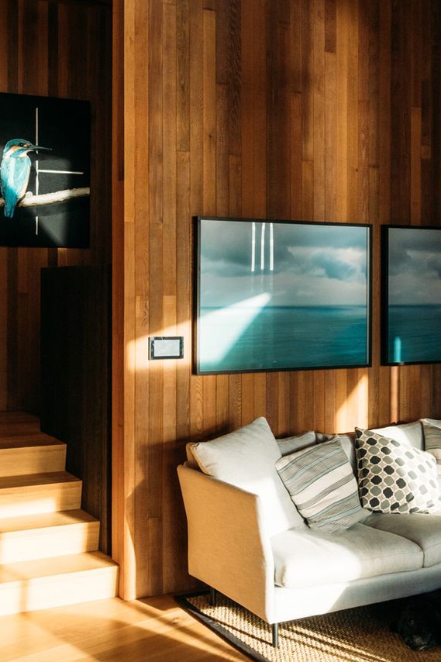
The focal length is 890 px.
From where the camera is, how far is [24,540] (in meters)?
4.39

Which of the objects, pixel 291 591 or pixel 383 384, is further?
pixel 383 384

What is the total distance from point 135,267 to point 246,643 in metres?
1.67

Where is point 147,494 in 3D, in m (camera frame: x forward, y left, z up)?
(4.29, 0.35, -0.76)

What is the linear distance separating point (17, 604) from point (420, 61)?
3.65m

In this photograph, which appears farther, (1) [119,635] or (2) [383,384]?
(2) [383,384]

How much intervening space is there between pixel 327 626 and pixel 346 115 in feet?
8.45

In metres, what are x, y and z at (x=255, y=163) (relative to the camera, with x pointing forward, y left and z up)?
(4.51, -0.18, 0.86)

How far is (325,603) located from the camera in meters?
3.93

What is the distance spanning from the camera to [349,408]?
5007mm

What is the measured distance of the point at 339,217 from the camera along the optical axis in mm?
4873

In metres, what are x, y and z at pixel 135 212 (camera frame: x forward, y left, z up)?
(4.12, 0.40, 0.56)

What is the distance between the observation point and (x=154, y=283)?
13.8 feet

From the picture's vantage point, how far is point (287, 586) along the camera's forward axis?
12.5 ft

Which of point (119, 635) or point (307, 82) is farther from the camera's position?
point (307, 82)

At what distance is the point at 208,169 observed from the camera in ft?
14.2

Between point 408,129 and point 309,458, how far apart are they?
2.02 metres

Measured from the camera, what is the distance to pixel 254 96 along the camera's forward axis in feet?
14.7

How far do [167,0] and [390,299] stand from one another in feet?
6.88

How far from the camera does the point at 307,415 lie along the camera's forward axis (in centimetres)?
483

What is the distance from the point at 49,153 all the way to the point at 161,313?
8.94ft
